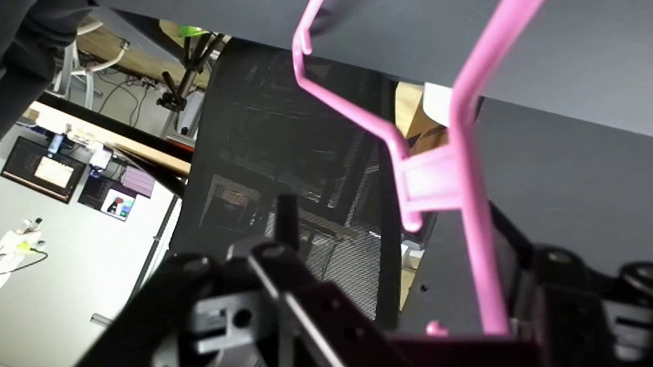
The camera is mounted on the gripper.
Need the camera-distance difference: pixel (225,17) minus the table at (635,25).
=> 138 millimetres
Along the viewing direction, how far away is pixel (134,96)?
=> 4191 millimetres
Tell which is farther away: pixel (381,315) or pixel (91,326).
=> Pixel (91,326)
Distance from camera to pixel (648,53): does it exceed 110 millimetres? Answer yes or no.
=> Yes
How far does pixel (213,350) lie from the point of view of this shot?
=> 117 millimetres
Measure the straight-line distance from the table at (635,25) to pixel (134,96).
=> 4418 millimetres
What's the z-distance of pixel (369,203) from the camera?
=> 727 millimetres
